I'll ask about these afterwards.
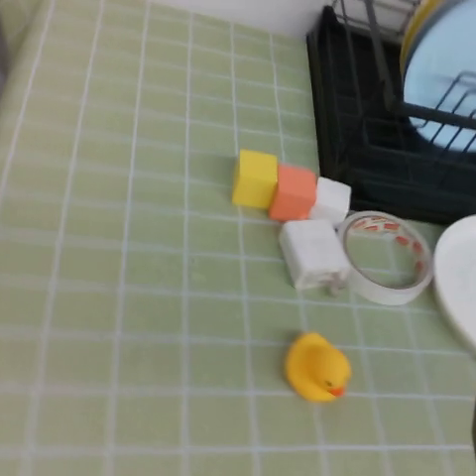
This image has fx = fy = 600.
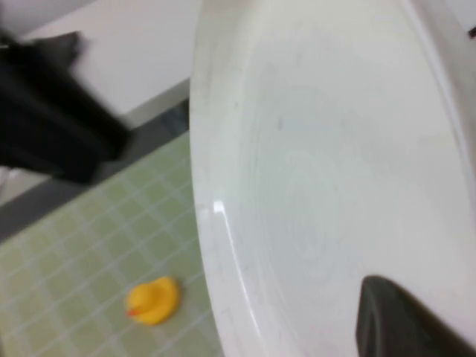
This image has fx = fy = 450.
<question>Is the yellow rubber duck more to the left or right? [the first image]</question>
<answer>right</answer>
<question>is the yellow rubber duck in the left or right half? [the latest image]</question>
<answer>left</answer>
